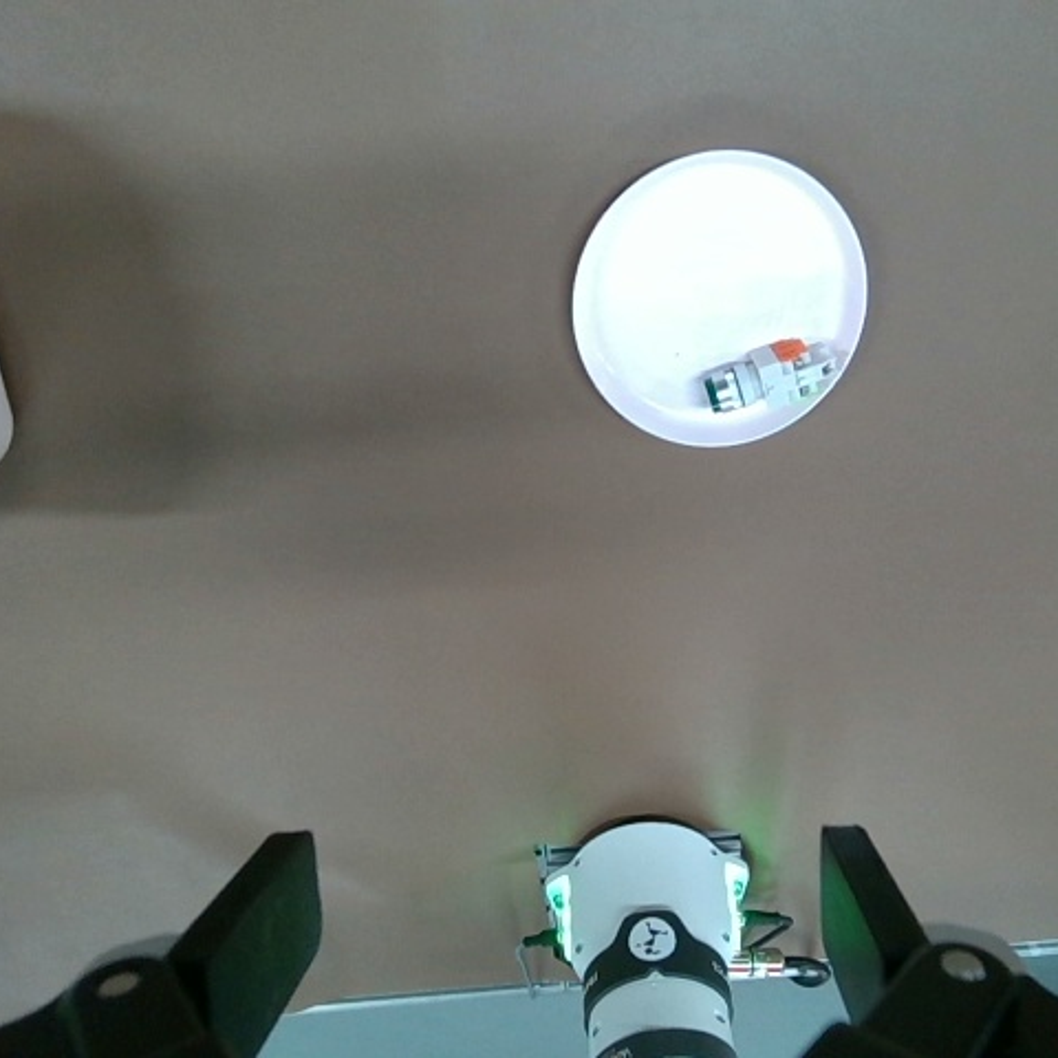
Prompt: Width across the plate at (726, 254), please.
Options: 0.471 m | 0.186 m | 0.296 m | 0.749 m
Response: 0.186 m

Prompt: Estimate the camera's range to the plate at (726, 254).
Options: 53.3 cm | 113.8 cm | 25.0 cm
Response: 53.3 cm

